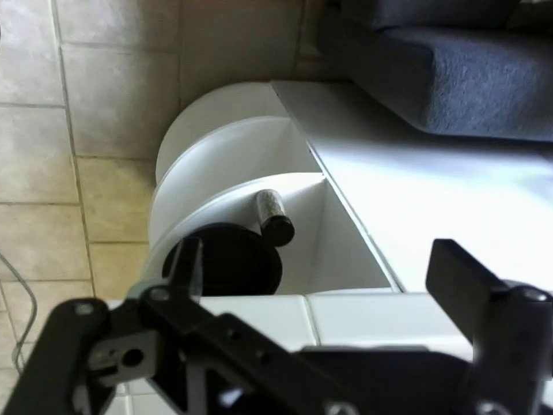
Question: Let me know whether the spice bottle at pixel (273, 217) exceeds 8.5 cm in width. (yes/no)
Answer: No.

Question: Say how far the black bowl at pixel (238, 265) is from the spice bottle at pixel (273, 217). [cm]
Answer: roughly 16.1 cm

